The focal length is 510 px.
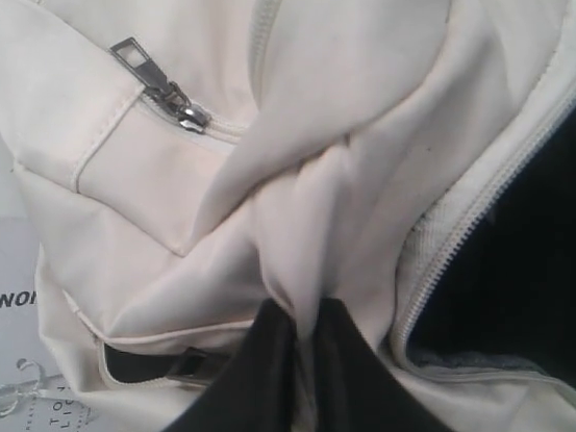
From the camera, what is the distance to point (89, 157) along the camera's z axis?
0.178 m

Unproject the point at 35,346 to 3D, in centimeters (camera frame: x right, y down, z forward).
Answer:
(-10.7, 5.5, 22.4)

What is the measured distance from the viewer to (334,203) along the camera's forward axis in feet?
0.358

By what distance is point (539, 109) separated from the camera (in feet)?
0.397

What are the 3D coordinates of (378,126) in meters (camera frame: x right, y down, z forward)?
(0.019, -0.019, 0.109)

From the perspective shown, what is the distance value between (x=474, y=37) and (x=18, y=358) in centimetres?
21.1

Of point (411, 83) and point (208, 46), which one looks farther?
point (208, 46)

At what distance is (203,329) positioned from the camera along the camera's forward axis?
13.5cm

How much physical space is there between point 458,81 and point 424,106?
0.036ft

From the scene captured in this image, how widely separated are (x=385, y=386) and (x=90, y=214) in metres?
0.125

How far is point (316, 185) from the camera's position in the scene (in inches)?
4.28

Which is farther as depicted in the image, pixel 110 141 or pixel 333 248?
pixel 110 141

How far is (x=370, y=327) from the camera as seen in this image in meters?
0.126

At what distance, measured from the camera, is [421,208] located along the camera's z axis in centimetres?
12.2

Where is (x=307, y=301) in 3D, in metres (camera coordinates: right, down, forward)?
(0.004, 0.018, 0.106)

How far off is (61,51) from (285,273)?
13.7 centimetres

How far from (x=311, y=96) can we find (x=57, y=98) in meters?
0.115

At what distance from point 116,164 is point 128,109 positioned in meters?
0.022

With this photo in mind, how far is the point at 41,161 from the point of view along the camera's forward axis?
0.178 m

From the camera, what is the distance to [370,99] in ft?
0.352

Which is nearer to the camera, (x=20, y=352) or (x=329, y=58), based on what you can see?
(x=329, y=58)
